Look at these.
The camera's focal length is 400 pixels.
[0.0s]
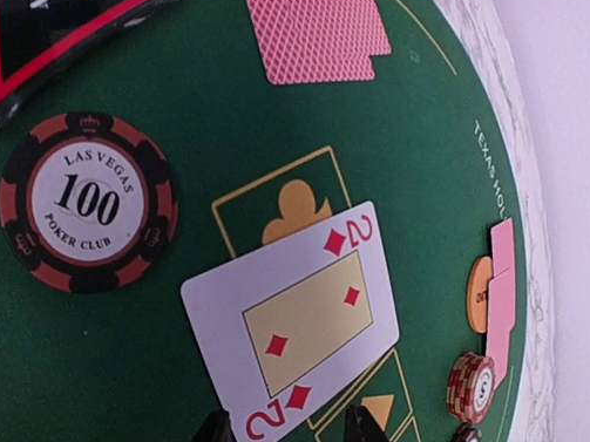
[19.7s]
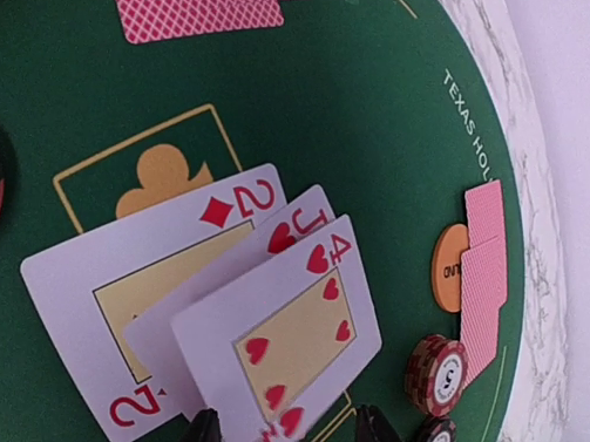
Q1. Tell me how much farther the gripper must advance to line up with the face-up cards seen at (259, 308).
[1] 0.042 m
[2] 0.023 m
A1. [1]

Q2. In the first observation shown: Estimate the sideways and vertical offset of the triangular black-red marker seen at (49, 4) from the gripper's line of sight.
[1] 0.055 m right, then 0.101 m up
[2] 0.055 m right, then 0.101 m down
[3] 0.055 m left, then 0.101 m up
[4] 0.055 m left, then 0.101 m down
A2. [3]

